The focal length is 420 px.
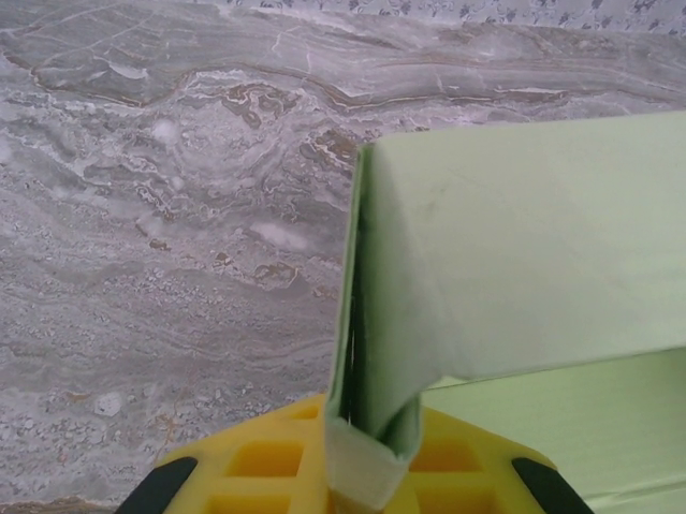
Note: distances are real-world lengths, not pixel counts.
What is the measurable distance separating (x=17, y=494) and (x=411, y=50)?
38.4 cm

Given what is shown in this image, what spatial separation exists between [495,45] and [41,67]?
0.37 m

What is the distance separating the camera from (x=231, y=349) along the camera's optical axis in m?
0.20

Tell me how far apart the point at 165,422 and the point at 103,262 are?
0.09m

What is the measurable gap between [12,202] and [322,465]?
0.25 metres

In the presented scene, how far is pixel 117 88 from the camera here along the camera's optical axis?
0.29 m

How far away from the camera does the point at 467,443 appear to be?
67 mm

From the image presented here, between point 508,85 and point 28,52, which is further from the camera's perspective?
point 508,85

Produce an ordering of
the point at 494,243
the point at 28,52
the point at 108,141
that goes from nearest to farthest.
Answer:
the point at 494,243
the point at 108,141
the point at 28,52

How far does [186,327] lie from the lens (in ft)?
0.66

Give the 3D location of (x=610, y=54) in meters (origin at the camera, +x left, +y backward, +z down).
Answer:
(-0.264, -0.409, -0.200)

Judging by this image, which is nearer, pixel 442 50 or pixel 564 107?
pixel 564 107

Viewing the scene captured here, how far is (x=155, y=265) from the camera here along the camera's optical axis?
21.7cm

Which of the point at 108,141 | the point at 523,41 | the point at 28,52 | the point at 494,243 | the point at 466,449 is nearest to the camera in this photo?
the point at 494,243

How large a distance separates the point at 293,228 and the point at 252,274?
3.8 cm

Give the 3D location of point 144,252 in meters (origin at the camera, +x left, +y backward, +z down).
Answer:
(0.104, -0.221, -0.002)

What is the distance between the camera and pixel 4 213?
22.3cm

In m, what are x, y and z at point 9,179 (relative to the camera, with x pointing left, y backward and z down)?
(0.187, -0.236, -0.043)

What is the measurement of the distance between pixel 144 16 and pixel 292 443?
15.23 inches

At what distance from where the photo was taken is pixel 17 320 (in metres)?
0.19

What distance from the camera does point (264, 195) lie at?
252 mm

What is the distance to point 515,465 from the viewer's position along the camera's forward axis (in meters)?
0.06

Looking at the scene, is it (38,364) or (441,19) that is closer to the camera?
(38,364)
